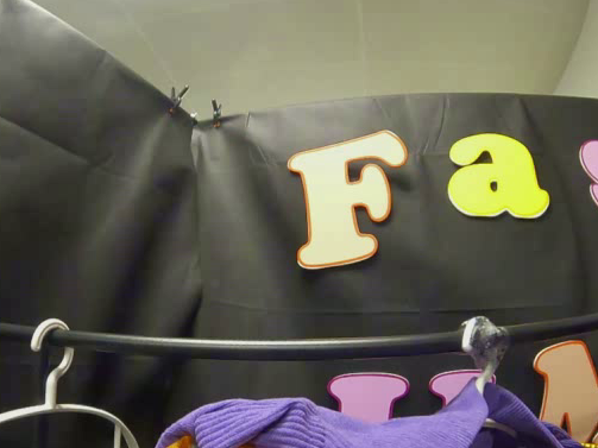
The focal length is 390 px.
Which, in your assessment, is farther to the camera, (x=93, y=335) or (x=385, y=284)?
(x=385, y=284)

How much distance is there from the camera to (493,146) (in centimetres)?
77.4

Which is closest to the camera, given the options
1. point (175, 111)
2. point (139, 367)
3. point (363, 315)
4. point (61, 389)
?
point (61, 389)

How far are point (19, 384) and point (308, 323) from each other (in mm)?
505

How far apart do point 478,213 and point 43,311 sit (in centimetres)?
78.4

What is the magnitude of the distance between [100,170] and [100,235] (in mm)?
141

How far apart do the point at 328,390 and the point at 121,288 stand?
41.9cm

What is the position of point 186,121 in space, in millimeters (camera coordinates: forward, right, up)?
(965, -292, 321)

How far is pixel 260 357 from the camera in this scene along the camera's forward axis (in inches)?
9.90

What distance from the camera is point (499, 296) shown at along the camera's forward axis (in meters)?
0.630

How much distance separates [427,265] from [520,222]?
0.234 meters

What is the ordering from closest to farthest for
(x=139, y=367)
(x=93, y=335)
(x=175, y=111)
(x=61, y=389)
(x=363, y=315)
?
(x=93, y=335)
(x=61, y=389)
(x=139, y=367)
(x=363, y=315)
(x=175, y=111)

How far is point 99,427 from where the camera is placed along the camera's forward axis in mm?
435

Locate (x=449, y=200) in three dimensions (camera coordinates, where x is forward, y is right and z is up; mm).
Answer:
(746, 316, 60)

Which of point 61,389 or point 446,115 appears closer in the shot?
point 61,389

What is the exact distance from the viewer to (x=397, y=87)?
107.5 cm

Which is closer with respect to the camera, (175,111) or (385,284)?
(385,284)

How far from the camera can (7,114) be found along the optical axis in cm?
41.6

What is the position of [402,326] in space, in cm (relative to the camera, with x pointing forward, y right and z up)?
(64.7, 19.3, -20.1)

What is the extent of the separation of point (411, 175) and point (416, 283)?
10.48 inches

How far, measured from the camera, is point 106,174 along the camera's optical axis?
1.996 feet

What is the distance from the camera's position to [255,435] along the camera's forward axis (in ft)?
0.389

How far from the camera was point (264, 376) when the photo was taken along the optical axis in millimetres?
653
